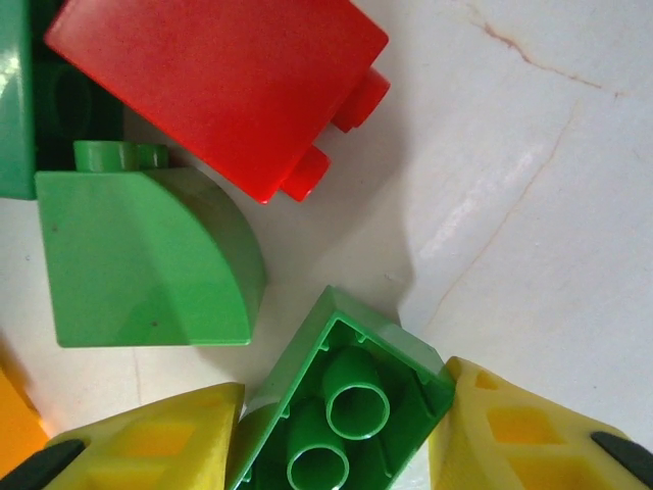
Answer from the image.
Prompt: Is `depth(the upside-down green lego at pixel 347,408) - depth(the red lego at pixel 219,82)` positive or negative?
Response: positive

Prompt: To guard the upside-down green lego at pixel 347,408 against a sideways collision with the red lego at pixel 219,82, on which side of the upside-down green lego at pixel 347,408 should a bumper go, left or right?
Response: left

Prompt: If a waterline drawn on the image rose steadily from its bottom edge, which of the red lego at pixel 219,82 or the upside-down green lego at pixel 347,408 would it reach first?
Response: the upside-down green lego

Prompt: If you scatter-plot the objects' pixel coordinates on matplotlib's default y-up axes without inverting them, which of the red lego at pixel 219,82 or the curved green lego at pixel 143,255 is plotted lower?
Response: the red lego

